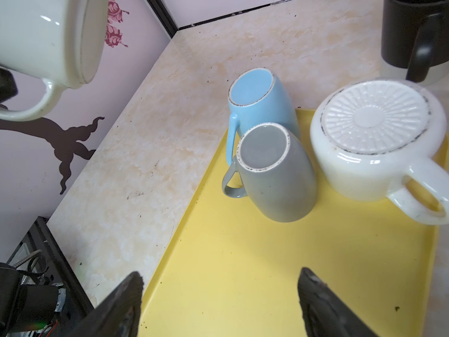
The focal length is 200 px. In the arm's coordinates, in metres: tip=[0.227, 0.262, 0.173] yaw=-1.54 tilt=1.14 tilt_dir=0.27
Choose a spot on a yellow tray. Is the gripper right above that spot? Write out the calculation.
Yellow tray: at (222, 303)
Spot straight below the gripper: (287, 298)
Offset right in the picture ~ -0.077 m
Offset up in the picture ~ -0.001 m
Picture right, in the arm's axes = (cos(yaw), sin(yaw)) = (cos(-1.54), sin(-1.54)) = (0.031, -1.000)
Picture up, in the arm's axes = (-sin(yaw), cos(yaw)) = (1.000, 0.031)
Move = offset right * picture right + offset up * picture up = -0.077 * (0.031, -1.000) + (-0.001) * (1.000, 0.031) = (-0.003, 0.077) m
Target = tip + move = (0.227, 0.262) + (-0.003, 0.077) = (0.224, 0.339) m
Distance to move = sqrt((-0.003)**2 + 0.077**2) = 0.077 m
Lined up (within 0.02 m)? 0.077 >= 0.02, so no
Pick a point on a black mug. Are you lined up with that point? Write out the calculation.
Black mug: at (429, 30)
Spot straight below the gripper: (287, 298)
Offset right in the picture ~ 0.185 m
Offset up in the picture ~ 0.180 m
Picture right, in the arm's axes = (cos(yaw), sin(yaw)) = (cos(-1.54), sin(-1.54)) = (0.031, -1.000)
Picture up, in the arm's axes = (-sin(yaw), cos(yaw)) = (1.000, 0.031)
Move = offset right * picture right + offset up * picture up = 0.185 * (0.031, -1.000) + 0.180 * (1.000, 0.031) = (0.186, -0.179) m
Target = tip + move = (0.227, 0.262) + (0.186, -0.179) = (0.413, 0.083) m
Distance to move = sqrt(0.186**2 + (-0.179)**2) = 0.258 m
Lined up (within 0.02 m)? 0.258 >= 0.02, so no
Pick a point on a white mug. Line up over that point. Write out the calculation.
White mug: at (378, 130)
Spot straight below the gripper: (287, 298)
Offset right in the picture ~ 0.113 m
Offset up in the picture ~ 0.100 m
Picture right, in the arm's axes = (cos(yaw), sin(yaw)) = (cos(-1.54), sin(-1.54)) = (0.031, -1.000)
Picture up, in the arm's axes = (-sin(yaw), cos(yaw)) = (1.000, 0.031)
Move = offset right * picture right + offset up * picture up = 0.113 * (0.031, -1.000) + 0.100 * (1.000, 0.031) = (0.104, -0.110) m
Target = tip + move = (0.227, 0.262) + (0.104, -0.110) = (0.331, 0.152) m
Distance to move = sqrt(0.104**2 + (-0.110)**2) = 0.151 m
Lined up before moving (within 0.02 m)? 0.151 >= 0.02, so no
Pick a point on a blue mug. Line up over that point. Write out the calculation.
Blue mug: at (259, 97)
Spot straight below the gripper: (287, 298)
Offset right in the picture ~ 0.029 m (measured parallel to the ground, though from here the point appears left of the landing spot)
Offset up in the picture ~ 0.170 m
Picture right, in the arm's axes = (cos(yaw), sin(yaw)) = (cos(-1.54), sin(-1.54)) = (0.031, -1.000)
Picture up, in the arm's axes = (-sin(yaw), cos(yaw)) = (1.000, 0.031)
Move = offset right * picture right + offset up * picture up = 0.029 * (0.031, -1.000) + 0.170 * (1.000, 0.031) = (0.171, -0.024) m
Target = tip + move = (0.227, 0.262) + (0.171, -0.024) = (0.398, 0.238) m
Distance to move = sqrt(0.171**2 + (-0.024)**2) = 0.173 m
Lined up before moving (within 0.02 m)? 0.173 >= 0.02, so no
